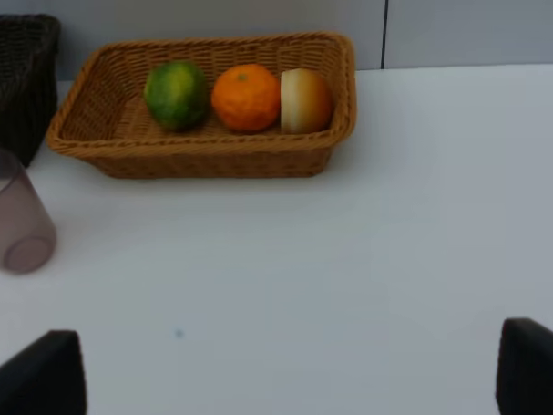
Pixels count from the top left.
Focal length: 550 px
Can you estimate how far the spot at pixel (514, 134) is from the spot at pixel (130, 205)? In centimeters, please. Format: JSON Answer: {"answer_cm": 35.7}
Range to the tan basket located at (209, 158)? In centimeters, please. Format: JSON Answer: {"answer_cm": 46.7}
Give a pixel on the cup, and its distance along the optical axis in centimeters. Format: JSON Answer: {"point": [13, 223], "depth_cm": 40.5}
